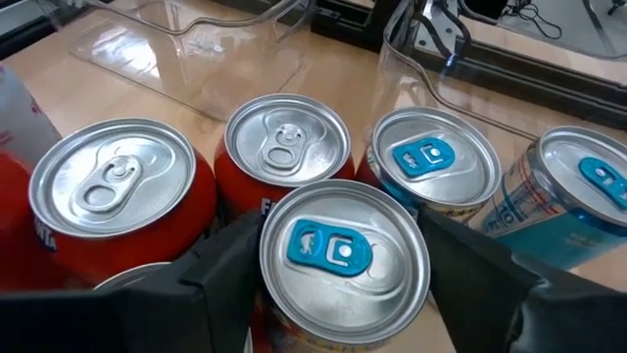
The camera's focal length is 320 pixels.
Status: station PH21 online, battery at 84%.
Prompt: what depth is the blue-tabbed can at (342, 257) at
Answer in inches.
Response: 3.7 inches.

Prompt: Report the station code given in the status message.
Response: The station code is PH21.

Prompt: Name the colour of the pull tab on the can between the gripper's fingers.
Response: Bright blue

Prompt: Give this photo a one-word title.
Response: Cans

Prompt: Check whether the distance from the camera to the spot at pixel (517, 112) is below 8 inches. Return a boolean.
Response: False

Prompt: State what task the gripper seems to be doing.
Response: The gripper seems to be picking up or placing a drink can among other cans.

